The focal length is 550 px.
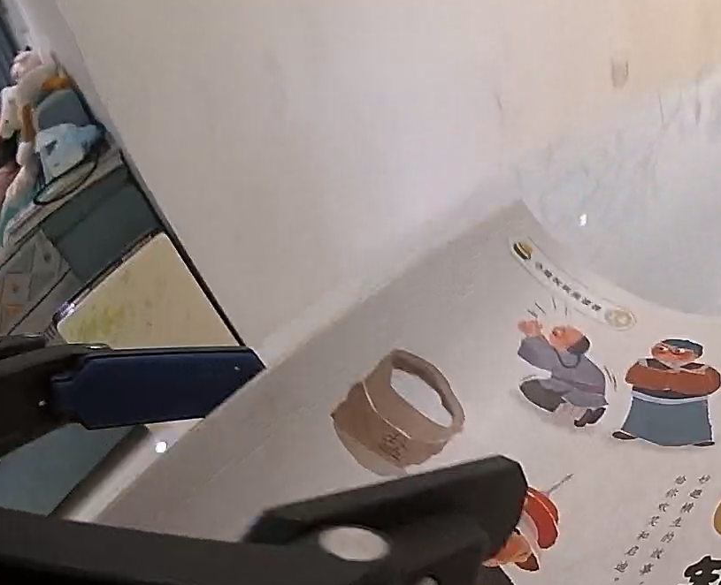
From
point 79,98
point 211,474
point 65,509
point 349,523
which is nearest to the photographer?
point 349,523

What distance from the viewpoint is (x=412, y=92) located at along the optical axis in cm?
122.1

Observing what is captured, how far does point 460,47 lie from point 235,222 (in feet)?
2.169

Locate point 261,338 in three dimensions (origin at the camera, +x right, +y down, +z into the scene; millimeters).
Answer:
(-229, 97, 1255)

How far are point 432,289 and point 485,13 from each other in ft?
4.271

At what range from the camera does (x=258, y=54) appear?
3.271 feet

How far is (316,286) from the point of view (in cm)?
129.4

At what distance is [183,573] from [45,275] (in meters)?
1.043

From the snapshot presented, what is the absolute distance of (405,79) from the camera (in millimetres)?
1197

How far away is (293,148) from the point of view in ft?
3.688

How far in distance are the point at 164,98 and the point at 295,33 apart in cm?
28.1

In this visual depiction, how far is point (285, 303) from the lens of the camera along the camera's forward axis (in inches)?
49.59

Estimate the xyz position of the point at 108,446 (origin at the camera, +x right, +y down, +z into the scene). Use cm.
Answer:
(-63.1, 32.5, 120.6)

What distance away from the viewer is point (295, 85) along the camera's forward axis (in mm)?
1066

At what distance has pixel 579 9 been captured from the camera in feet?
4.451

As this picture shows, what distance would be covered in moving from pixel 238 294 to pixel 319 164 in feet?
1.065

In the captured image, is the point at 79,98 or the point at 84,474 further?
the point at 84,474

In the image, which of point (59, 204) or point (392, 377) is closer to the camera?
point (392, 377)

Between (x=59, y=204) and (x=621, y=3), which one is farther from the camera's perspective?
(x=621, y=3)

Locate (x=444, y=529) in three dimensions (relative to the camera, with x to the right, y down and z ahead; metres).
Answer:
(0.010, 0.030, 0.064)

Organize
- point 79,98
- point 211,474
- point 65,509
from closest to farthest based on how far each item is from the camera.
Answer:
point 211,474
point 79,98
point 65,509

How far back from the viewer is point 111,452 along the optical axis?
120.4 cm
